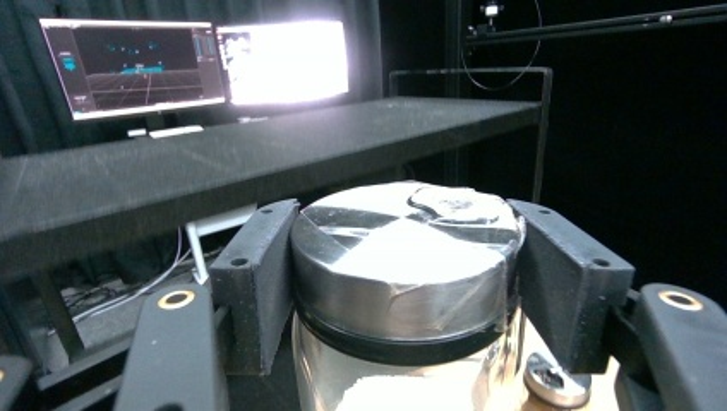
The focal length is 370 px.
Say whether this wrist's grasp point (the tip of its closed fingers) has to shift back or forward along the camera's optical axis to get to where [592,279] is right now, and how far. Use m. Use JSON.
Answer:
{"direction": "back", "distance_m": 0.041}

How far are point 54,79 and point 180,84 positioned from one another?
1.725 feet

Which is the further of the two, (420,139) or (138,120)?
(138,120)

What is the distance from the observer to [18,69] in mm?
1613

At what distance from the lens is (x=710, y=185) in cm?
100.7

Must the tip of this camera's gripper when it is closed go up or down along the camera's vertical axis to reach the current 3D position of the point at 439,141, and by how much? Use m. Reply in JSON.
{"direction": "up", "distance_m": 0.051}

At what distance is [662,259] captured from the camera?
1.149 metres

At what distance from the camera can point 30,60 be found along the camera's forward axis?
1637 mm

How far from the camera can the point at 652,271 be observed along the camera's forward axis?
1183mm

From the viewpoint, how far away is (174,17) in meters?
1.907

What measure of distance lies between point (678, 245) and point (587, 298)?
1369 mm

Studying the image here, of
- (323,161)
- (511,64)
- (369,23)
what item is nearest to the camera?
(323,161)

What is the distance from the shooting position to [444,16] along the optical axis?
1.456 meters

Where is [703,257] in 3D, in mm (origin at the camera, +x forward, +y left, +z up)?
(1063, -978, -148)

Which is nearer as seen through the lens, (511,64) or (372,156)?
(372,156)

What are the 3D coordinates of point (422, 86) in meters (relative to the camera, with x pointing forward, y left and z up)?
(1.655, -0.262, 0.533)

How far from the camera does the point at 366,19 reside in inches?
101.12

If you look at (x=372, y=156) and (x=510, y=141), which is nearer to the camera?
(x=372, y=156)

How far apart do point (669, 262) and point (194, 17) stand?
2.334 metres

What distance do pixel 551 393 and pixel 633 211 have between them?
116.8 centimetres

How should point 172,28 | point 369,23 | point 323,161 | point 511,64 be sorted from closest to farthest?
point 323,161 → point 511,64 → point 172,28 → point 369,23

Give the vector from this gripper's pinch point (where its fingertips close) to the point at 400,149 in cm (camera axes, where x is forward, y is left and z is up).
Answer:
(12.0, -1.3, 4.3)

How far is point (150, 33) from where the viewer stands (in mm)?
1701

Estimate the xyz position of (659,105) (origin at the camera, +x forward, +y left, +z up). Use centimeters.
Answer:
(104.9, -84.0, 28.7)

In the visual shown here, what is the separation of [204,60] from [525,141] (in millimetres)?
1570

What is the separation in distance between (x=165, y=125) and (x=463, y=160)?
149.8 cm

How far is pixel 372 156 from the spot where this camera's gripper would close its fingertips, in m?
0.117
